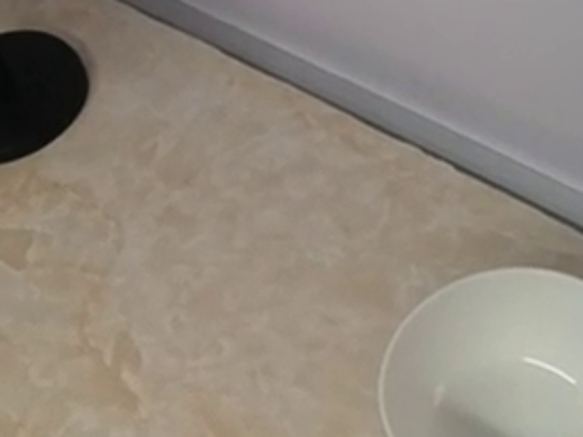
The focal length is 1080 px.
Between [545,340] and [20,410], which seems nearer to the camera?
[545,340]

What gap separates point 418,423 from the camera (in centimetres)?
47.2

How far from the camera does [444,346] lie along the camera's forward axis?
0.491 m

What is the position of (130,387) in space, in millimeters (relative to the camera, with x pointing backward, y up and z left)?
(-556, -88, 83)

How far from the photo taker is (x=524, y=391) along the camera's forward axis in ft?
1.626

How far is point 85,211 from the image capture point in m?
0.635

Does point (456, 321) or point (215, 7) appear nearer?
point (456, 321)

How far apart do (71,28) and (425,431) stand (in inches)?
16.23

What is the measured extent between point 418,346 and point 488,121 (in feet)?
0.632

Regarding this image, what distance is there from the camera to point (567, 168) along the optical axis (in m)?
0.606

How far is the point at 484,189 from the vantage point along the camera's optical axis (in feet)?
1.975

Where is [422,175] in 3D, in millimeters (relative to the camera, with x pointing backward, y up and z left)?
(-616, 25, -75)

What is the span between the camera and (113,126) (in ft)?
2.221

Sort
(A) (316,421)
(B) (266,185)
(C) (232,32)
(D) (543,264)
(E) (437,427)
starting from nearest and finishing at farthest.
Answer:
(E) (437,427), (A) (316,421), (D) (543,264), (B) (266,185), (C) (232,32)

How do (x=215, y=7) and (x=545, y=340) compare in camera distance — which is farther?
(x=215, y=7)

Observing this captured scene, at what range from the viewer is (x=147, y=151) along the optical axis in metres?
0.658

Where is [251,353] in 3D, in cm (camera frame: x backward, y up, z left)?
(-55.9, -7.0, 2.1)

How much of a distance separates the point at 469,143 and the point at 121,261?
0.709ft

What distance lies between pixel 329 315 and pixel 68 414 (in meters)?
0.145

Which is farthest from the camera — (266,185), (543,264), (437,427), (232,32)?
(232,32)

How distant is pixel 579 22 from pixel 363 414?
21.8cm

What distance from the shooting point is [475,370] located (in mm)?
498

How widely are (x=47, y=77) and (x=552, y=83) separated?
32.8cm
